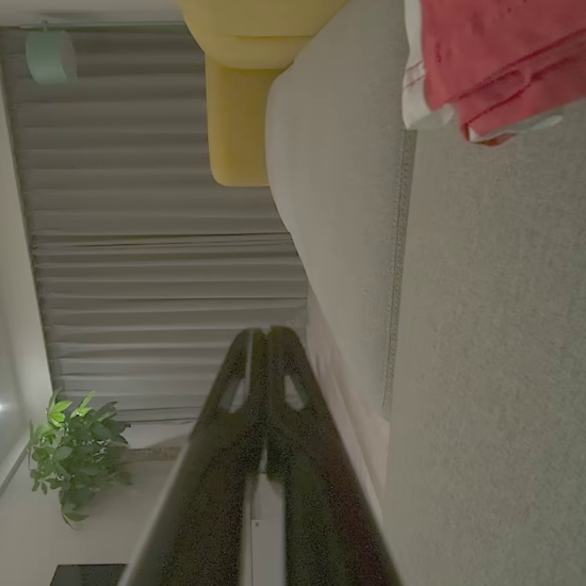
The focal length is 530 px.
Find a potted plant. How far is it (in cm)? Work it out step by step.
Position in the image: (77, 444)
Endpoints: (77, 407), (81, 520)
Size in the image = √((81 - 77)² + (520 - 407)²) = 113 px
True size ≈ 70.9 cm
Distance from the camera = focal length · true size / size in the image = 530 · 70.9 / 113 = 332.5 cm
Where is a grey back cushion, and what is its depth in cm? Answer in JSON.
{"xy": [338, 141], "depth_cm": 70.9}
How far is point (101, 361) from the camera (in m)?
4.143
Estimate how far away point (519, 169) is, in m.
0.219
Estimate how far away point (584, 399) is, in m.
0.179
